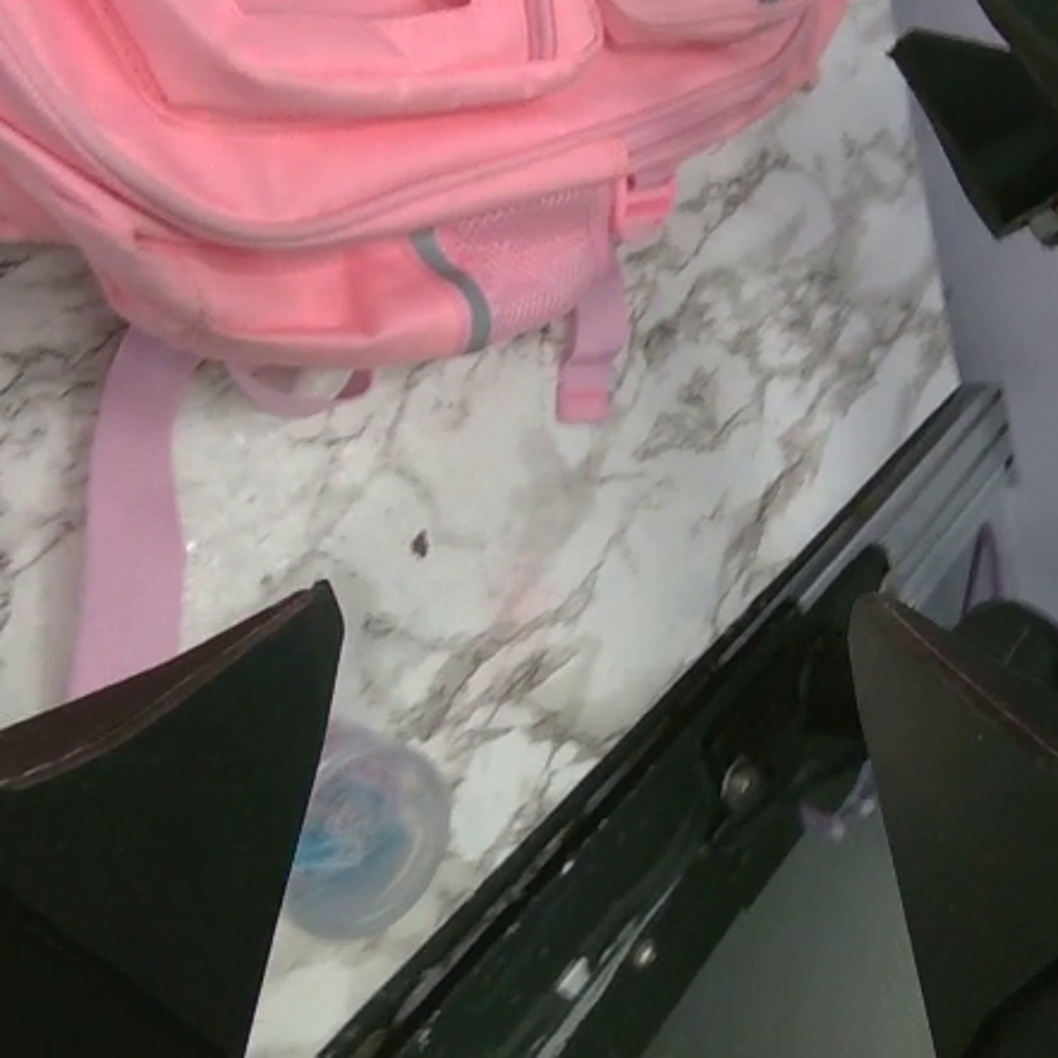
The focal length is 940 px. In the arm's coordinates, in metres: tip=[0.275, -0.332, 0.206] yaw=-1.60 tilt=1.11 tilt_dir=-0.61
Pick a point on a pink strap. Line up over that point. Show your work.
Pink strap: pixel (120, 508)
Spot straight below the gripper: (132, 547)
Gap right in the picture ~ -0.003 m
Gap up in the picture ~ 0.012 m
Picture right, in the arm's axes = (cos(yaw), sin(yaw)) = (cos(-1.60), sin(-1.60)) = (-0.029, -1.000)
Picture up, in the arm's axes = (-sin(yaw), cos(yaw)) = (1.000, -0.029)
Move = gap right * picture right + gap up * picture up = -0.003 * (-0.029, -1.000) + 0.012 * (1.000, -0.029) = (0.012, 0.003) m
Target = tip + move = (0.275, -0.332) + (0.012, 0.003) = (0.287, -0.329) m
Length of the move = sqrt(0.012**2 + 0.003**2) = 0.012 m
Lined up before the move (within 0.02 m)? 0.012 < 0.02, so yes
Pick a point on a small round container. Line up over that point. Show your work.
Small round container: pixel (367, 848)
Spot straight below the gripper: (132, 547)
Gap right in the picture ~ 0.047 m
Gap up in the picture ~ -0.090 m
Picture right, in the arm's axes = (cos(yaw), sin(yaw)) = (cos(-1.60), sin(-1.60)) = (-0.029, -1.000)
Picture up, in the arm's axes = (-sin(yaw), cos(yaw)) = (1.000, -0.029)
Move = gap right * picture right + gap up * picture up = 0.047 * (-0.029, -1.000) + (-0.090) * (1.000, -0.029) = (-0.091, -0.044) m
Target = tip + move = (0.275, -0.332) + (-0.091, -0.044) = (0.184, -0.376) m
Length of the move = sqrt((-0.091)**2 + (-0.044)**2) = 0.101 m
Lined up before the move (within 0.02 m)? 0.101 >= 0.02, so no
